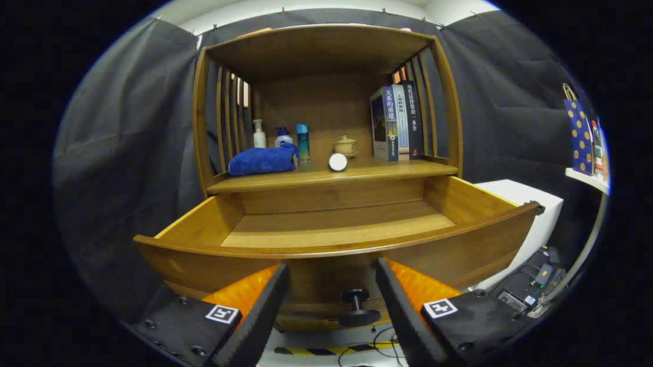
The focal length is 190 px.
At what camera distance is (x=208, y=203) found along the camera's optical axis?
339 millimetres

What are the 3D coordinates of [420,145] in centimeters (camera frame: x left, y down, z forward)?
(-28.3, -13.3, 52.0)

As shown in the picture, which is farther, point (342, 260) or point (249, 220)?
point (249, 220)

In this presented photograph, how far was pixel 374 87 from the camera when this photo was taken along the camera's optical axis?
2.147 ft

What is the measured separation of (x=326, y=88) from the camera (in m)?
0.658

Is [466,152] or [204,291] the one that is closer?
[204,291]

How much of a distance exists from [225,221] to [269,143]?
1.388ft

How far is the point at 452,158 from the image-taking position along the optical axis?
14.98 inches

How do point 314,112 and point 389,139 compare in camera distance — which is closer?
point 389,139

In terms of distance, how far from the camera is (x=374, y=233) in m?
0.376

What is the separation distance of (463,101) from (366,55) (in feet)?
3.323

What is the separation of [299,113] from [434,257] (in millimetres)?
691

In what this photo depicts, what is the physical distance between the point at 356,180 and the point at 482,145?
1.327 m

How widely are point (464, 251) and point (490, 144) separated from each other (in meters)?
1.469

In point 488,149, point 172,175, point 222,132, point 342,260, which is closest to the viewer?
point 342,260

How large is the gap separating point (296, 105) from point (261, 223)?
509 millimetres

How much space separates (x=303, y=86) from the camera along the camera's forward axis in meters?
0.654

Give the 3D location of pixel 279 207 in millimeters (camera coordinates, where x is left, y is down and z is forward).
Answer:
(128, 74, 513)

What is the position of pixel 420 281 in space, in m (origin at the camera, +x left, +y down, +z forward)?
(-0.062, 0.073, 0.100)

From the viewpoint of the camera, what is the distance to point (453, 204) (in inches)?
14.37

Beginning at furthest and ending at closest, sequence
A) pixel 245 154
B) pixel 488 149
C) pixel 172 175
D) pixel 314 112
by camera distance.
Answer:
pixel 488 149 > pixel 172 175 > pixel 314 112 > pixel 245 154

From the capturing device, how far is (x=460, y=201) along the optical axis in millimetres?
340

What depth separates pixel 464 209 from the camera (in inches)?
12.88
